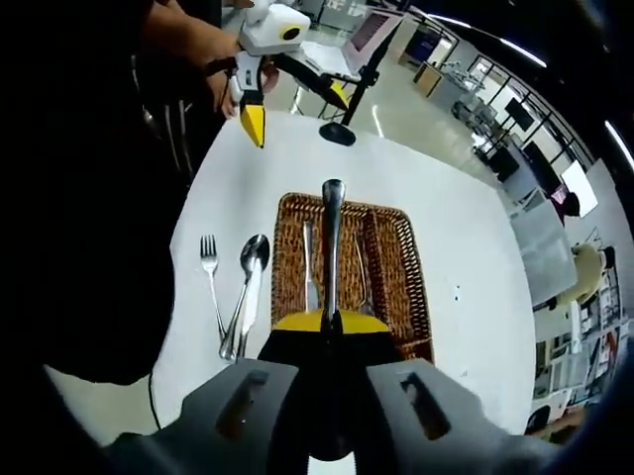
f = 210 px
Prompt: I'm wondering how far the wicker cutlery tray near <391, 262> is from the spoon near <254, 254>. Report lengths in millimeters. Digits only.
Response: 253

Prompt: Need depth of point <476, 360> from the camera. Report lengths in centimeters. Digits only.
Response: 32.7

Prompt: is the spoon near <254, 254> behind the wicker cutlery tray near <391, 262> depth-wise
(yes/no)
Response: no

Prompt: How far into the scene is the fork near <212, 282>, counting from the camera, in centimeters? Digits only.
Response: 27.5

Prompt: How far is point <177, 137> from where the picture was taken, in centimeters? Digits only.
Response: 44.5

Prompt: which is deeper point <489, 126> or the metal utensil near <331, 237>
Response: point <489, 126>

